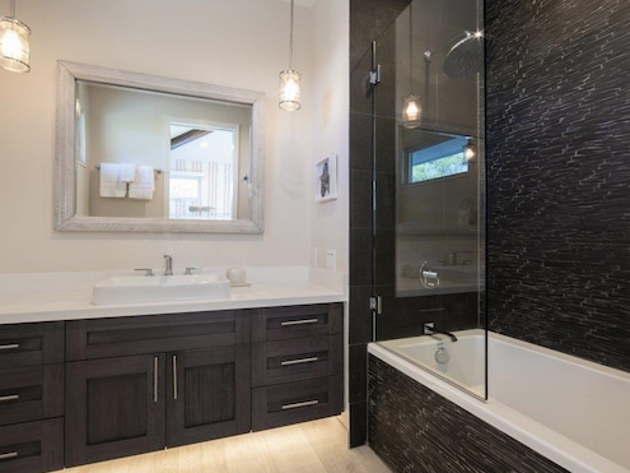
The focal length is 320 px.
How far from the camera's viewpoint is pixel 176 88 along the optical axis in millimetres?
2184

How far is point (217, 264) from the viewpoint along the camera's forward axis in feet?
7.51

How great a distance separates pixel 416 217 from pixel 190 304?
1406 millimetres

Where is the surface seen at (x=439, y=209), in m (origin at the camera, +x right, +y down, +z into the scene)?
(0.75, -0.16, 1.98)

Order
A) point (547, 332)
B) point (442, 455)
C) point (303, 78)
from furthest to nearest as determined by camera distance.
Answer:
1. point (303, 78)
2. point (547, 332)
3. point (442, 455)

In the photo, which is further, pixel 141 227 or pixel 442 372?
pixel 141 227

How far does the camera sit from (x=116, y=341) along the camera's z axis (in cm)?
158

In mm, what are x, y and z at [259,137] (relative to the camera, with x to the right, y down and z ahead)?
(-418, -733, 2371)

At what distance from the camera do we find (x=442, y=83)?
6.34ft

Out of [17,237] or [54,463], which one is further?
[17,237]

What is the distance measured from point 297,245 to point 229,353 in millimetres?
990

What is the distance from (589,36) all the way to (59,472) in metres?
3.35

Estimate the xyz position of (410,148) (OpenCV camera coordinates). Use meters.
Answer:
(0.58, -0.54, 2.00)

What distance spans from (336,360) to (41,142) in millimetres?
2243

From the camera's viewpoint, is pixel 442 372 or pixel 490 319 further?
pixel 490 319

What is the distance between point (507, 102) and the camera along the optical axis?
1995 millimetres

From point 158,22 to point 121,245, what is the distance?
153 cm

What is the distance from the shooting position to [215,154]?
2.29 m

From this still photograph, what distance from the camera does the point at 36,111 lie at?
190 cm

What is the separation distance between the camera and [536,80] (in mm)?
1836

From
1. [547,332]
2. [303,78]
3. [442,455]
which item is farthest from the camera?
[303,78]

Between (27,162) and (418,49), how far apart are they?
2.44 meters

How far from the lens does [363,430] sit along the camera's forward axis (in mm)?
1868
